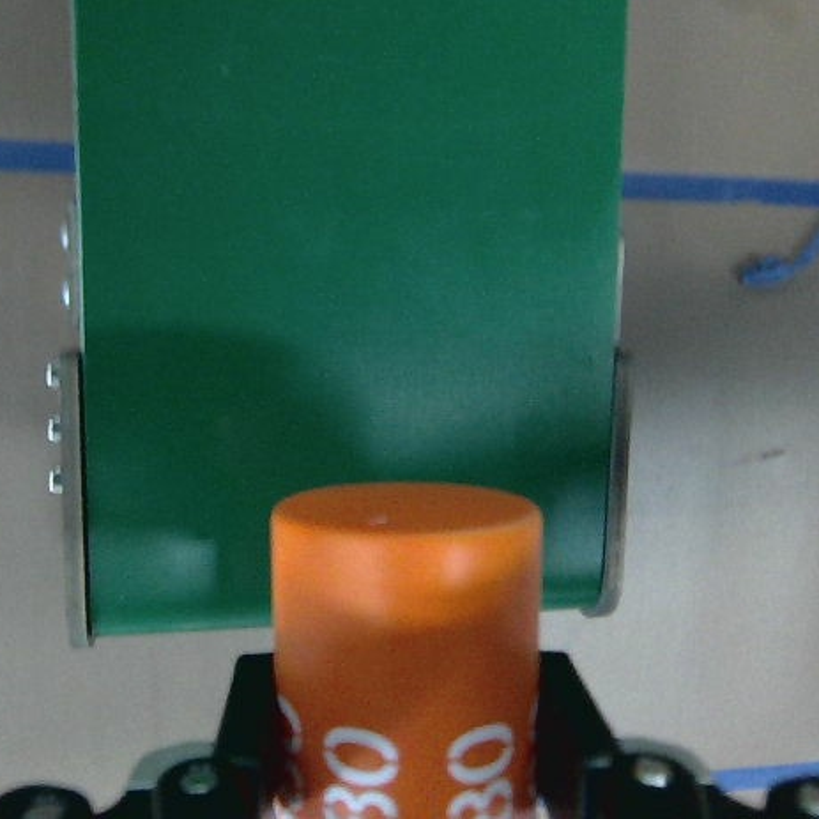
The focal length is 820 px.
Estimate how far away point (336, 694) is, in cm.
13.0
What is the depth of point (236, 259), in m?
0.219
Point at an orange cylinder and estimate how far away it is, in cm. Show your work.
Pixel: (405, 581)
Edge pixels: (275, 650), (536, 650)
Apparent span = 536 - 275 = 261 px
Physical span ≈ 4.4 cm
Depth = focal length × physical span / apparent span = 820 × 4.4 / 261 = 13.8 cm
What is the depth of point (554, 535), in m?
0.242
